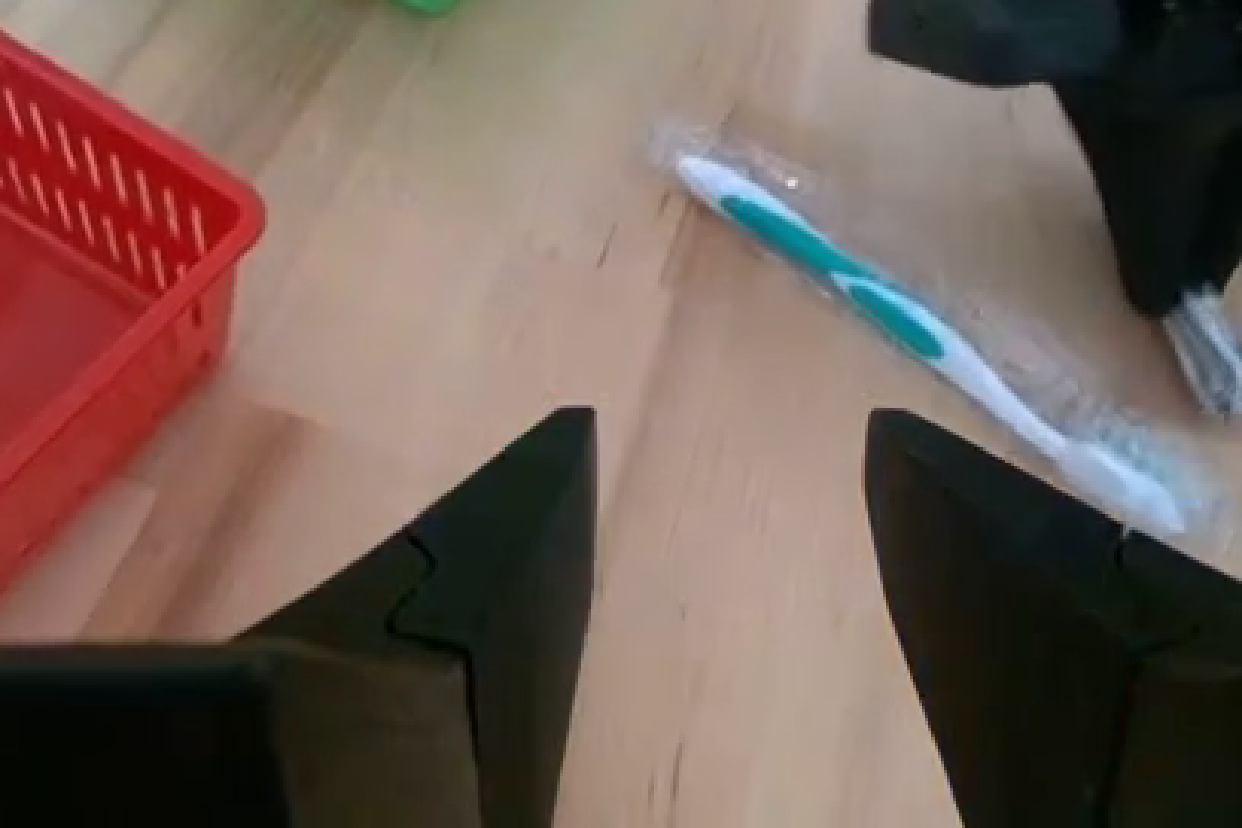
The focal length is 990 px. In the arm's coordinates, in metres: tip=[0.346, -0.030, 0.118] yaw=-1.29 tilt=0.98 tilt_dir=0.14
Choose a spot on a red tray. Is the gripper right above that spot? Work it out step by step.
Red tray: at (31, 190)
Spot straight below the gripper: (580, 706)
Error right in the image ≈ -0.136 m
Error up in the image ≈ 0.101 m
Image right, in the arm's axes = (cos(yaw), sin(yaw)) = (cos(-1.29), sin(-1.29)) = (0.277, -0.961)
Image up, in the arm's axes = (-sin(yaw), cos(yaw)) = (0.961, 0.277)
Move = error right × image right + error up × image up = -0.136 × (0.277, -0.961) + 0.101 × (0.961, 0.277) = (0.059, 0.159) m
New position = tip + move = (0.346, -0.030) + (0.059, 0.159) = (0.405, 0.129) m
Distance to move = √(0.059² + 0.159²) = 0.170 m
Lined up (within 0.02 m)? 0.170 ≥ 0.02, so no
